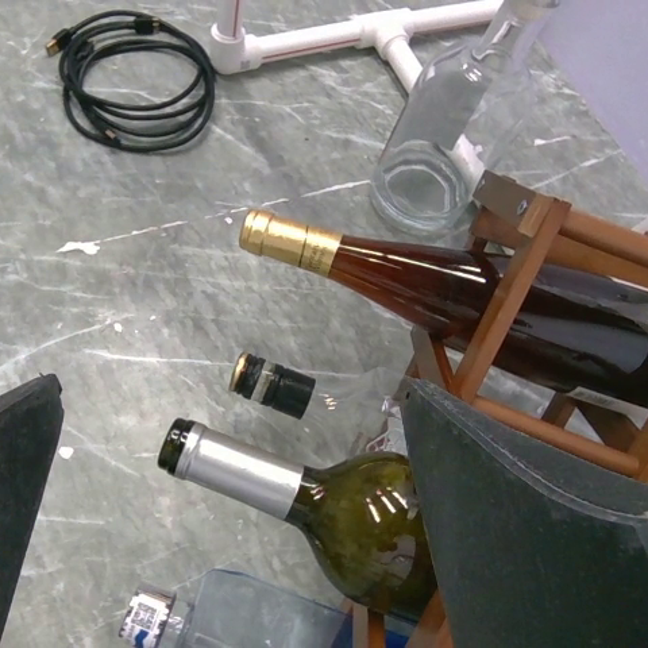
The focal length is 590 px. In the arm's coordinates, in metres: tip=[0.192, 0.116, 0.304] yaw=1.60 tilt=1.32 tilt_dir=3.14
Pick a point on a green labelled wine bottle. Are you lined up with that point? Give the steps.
Green labelled wine bottle: at (348, 502)
Where the gripper would land if lowered straight down: (193, 530)
Error right in the picture: about 0.068 m
Error up in the picture: about -0.005 m, ignoring height (the point only appears above the landing spot because of the viewpoint)
Picture right, in the arm's axes = (cos(yaw), sin(yaw)) = (cos(1.60), sin(1.60)) = (-0.029, 1.000)
Picture up, in the arm's axes = (-sin(yaw), cos(yaw)) = (-1.000, -0.029)
Move = error right * picture right + error up * picture up = 0.068 * (-0.029, 1.000) + (-0.005) * (-1.000, -0.029) = (0.003, 0.068) m
Goal = tip + move = (0.192, 0.116) + (0.003, 0.068) = (0.195, 0.184) m
Length of the move = sqrt(0.003^2 + 0.068^2) = 0.068 m
Lined up (within 0.02 m)? 0.068 >= 0.02, so no
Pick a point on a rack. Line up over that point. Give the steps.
Rack: at (528, 222)
Where the gripper would land if lowered straight down: (193, 530)
Error right in the picture: about 0.150 m
Error up in the picture: about 0.118 m
Picture right, in the arm's axes = (cos(yaw), sin(yaw)) = (cos(1.60), sin(1.60)) = (-0.029, 1.000)
Picture up, in the arm's axes = (-sin(yaw), cos(yaw)) = (-1.000, -0.029)
Move = error right * picture right + error up * picture up = 0.150 * (-0.029, 1.000) + 0.118 * (-1.000, -0.029) = (-0.122, 0.147) m
Goal = tip + move = (0.192, 0.116) + (-0.122, 0.147) = (0.070, 0.263) m
Length of the move = sqrt((-0.122)^2 + 0.147^2) = 0.191 m
Lined up before the move (within 0.02 m)? 0.191 >= 0.02, so no
